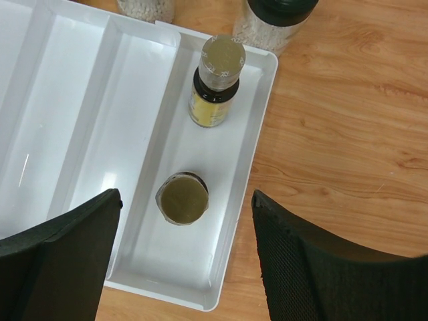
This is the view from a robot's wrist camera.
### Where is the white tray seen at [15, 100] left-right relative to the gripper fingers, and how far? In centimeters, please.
Compared with the fingertips, the white tray seen at [15, 100] sits off to the side by 19.7 centimeters to the left.

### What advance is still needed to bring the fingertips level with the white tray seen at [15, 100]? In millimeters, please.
For the fingertips to be even with the white tray seen at [15, 100], the arm must advance 175 millimeters.

